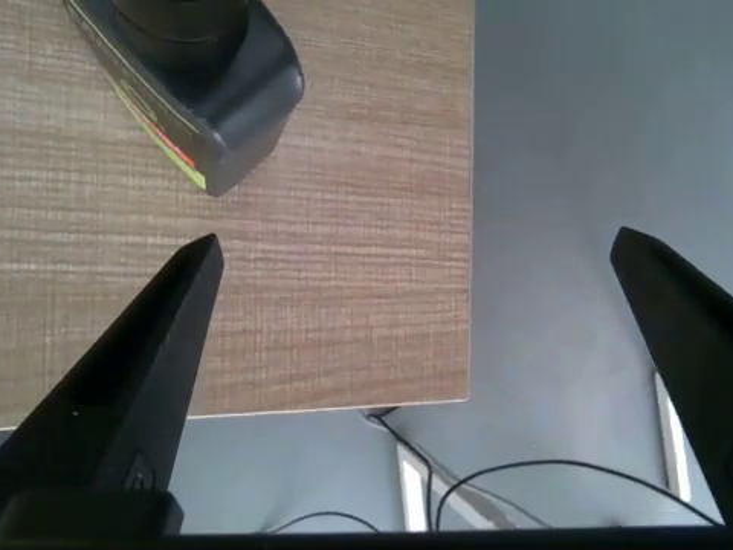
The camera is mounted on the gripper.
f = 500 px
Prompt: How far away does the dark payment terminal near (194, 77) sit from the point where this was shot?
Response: approximately 12.9cm

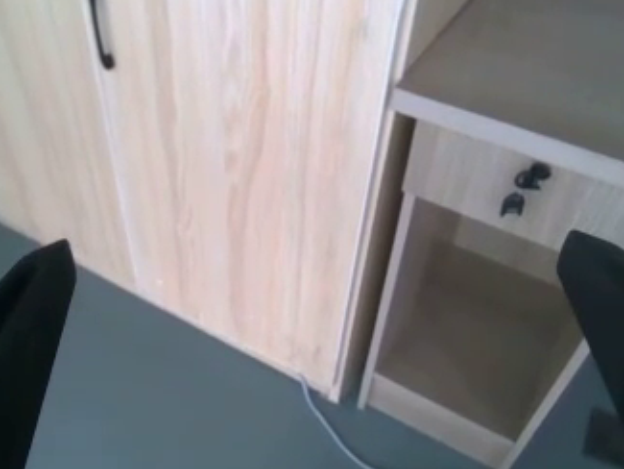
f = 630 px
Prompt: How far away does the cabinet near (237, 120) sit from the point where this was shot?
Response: approximately 71.1cm

